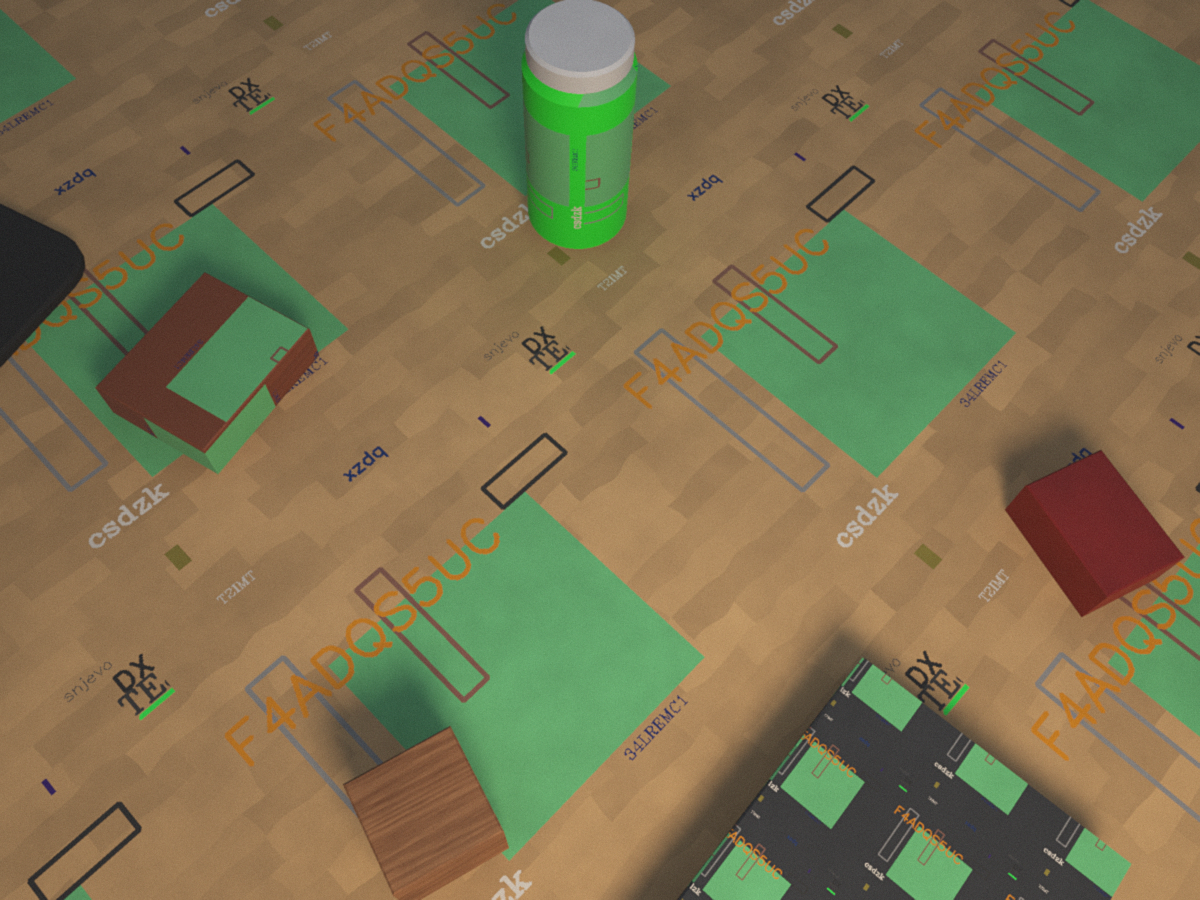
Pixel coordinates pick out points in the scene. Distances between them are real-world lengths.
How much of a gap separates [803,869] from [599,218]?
381 mm

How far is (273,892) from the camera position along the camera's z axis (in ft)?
1.68

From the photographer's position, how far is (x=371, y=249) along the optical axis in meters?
0.69

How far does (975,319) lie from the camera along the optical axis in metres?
0.68

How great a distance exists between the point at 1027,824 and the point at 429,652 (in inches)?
11.82

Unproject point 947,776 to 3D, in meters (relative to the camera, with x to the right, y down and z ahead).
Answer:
(0.163, 0.154, 0.515)

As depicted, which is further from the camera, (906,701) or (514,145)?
(514,145)

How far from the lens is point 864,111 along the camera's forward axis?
753 mm

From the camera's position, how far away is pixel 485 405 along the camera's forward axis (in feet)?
2.09

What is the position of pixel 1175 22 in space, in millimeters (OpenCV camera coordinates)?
(422, -314, 803)

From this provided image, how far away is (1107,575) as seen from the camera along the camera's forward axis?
56.2 centimetres

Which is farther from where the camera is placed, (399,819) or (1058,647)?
(1058,647)

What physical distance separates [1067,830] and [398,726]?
12.68 inches

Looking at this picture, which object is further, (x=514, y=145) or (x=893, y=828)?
(x=514, y=145)

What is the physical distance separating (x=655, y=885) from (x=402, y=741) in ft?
0.46

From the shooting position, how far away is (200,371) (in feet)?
1.99

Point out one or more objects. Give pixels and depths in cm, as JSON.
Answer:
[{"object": "cube", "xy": [426, 816], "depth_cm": 47.9}, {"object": "block", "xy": [1092, 532], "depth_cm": 57.3}]

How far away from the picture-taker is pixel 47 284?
65.5cm
